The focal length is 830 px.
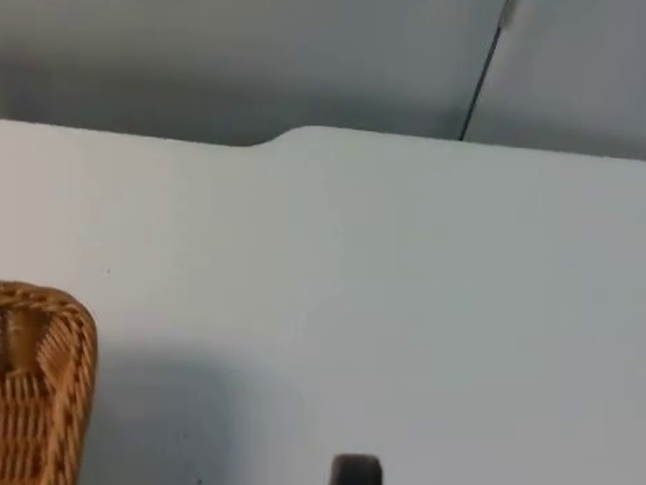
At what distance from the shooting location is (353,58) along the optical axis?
0.619 metres

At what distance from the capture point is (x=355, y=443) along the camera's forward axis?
508 millimetres

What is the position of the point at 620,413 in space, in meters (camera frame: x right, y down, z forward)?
(0.191, 0.110, 0.533)

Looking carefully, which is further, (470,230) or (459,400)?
(470,230)

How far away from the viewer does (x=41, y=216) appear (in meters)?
0.581

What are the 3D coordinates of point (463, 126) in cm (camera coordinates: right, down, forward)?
(11.2, -9.2, 67.0)

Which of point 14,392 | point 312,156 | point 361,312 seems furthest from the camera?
point 312,156

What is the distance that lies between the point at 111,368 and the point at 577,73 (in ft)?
1.261

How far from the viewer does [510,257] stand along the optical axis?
594 millimetres

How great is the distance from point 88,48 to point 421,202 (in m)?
0.275

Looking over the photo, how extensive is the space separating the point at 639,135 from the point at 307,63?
0.868 feet

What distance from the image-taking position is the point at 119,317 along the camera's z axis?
544mm

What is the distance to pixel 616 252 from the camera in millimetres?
603

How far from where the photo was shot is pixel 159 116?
694 millimetres

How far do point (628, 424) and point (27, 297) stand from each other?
14.78 inches

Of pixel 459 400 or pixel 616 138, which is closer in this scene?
pixel 459 400

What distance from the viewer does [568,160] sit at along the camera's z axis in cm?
64.7

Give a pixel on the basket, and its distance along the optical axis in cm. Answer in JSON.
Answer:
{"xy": [60, 392], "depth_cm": 46.9}
